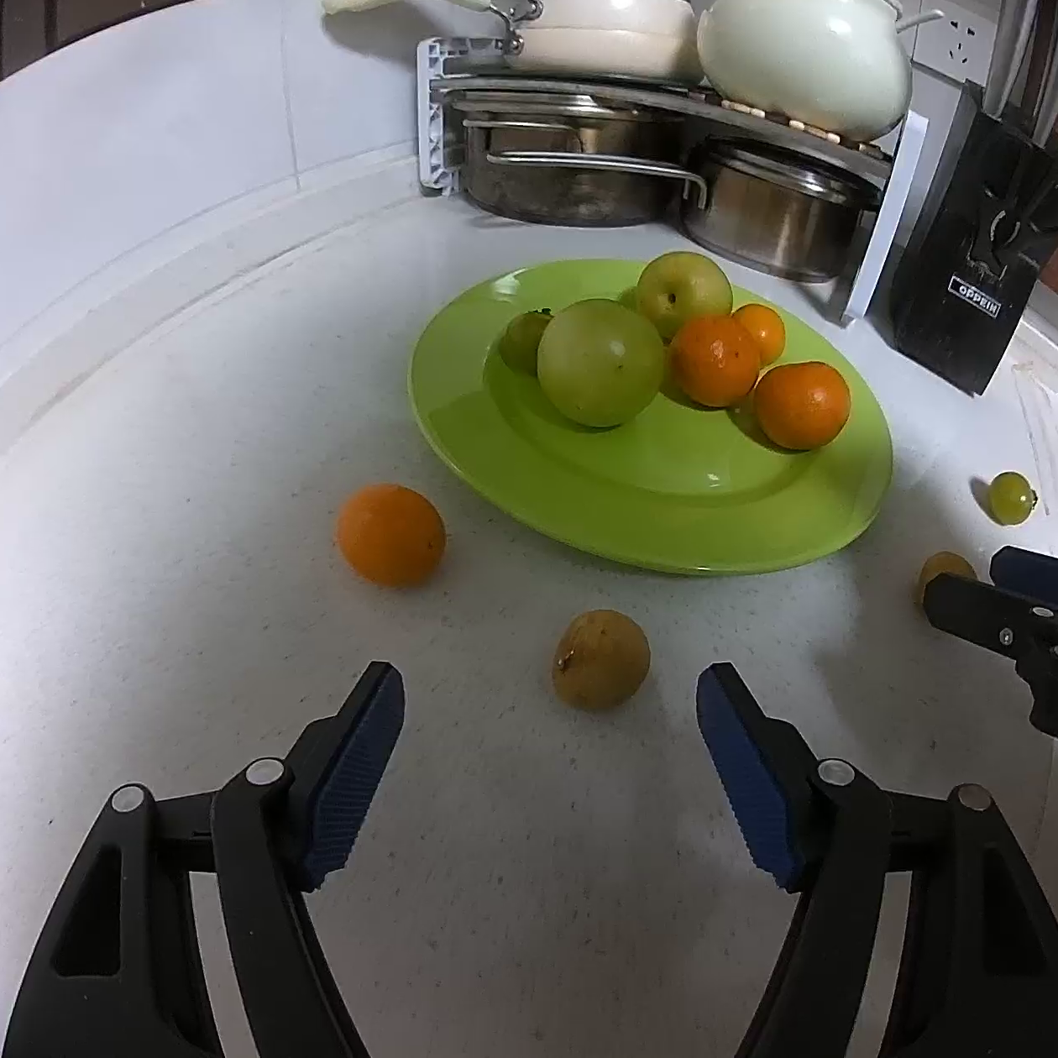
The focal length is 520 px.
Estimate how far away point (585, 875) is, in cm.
11.4
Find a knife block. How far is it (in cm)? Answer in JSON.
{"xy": [955, 313], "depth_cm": 24.7}
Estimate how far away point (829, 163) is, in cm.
29.8
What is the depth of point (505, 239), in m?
0.34
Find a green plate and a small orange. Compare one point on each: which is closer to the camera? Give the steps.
Green plate: pixel (684, 487), depth ≈ 18.8 cm
Small orange: pixel (390, 532), depth ≈ 14.6 cm
Comparison: 14.6 < 18.8
Closer to the camera: small orange
